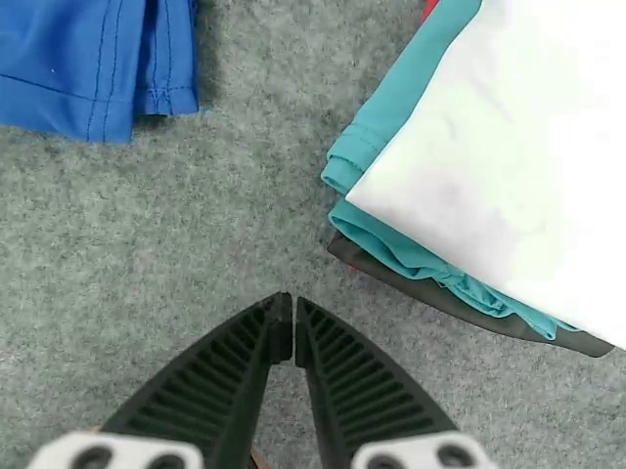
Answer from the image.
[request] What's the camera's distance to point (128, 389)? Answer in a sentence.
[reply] From the viewpoint of this photo, point (128, 389) is 23.2 centimeters away.
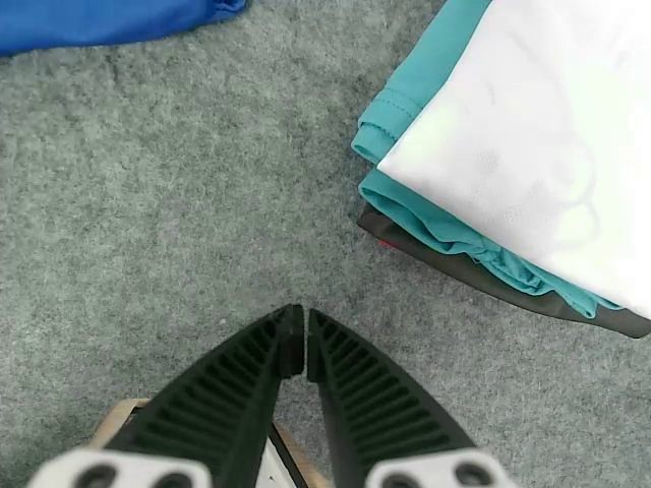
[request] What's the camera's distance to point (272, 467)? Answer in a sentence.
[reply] From the viewpoint of this photo, point (272, 467) is 24.2 centimeters away.
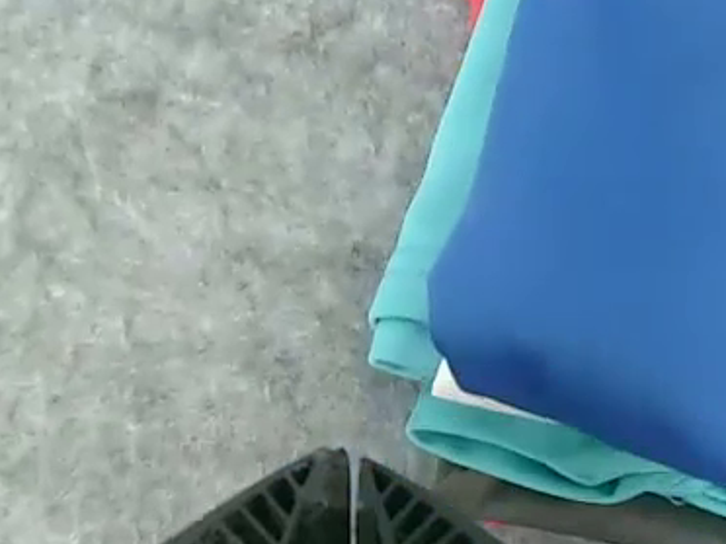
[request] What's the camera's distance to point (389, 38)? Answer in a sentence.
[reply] From the viewpoint of this photo, point (389, 38) is 27.2 centimeters away.
